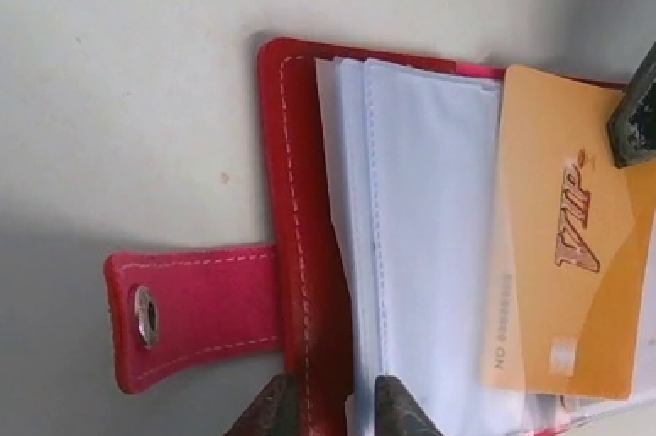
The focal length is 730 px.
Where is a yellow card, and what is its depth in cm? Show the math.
Pixel: (574, 217)
Opposite edges: (561, 394), (587, 84)
Size in the image = sqrt((587 - 561)^2 + (394 - 84)^2) = 311 px
True size: about 8.6 cm
Distance from the camera = focal length * true size / size in the image = 730 * 8.6 / 311 = 20.2 cm
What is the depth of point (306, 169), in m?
0.151
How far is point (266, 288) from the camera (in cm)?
14.8
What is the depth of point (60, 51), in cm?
12.3
